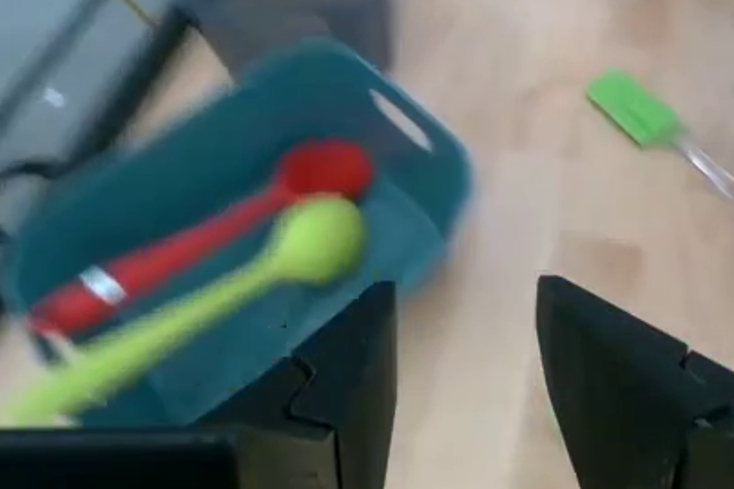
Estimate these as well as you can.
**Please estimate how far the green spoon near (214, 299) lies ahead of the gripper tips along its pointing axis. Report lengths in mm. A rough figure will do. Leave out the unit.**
138

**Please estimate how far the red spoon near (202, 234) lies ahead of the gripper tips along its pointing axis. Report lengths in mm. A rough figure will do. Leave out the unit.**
190

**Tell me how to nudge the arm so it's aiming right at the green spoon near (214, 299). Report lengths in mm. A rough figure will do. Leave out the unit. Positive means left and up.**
98, -81

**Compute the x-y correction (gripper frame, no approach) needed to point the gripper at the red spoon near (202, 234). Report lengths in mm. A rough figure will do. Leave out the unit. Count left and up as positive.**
120, -71

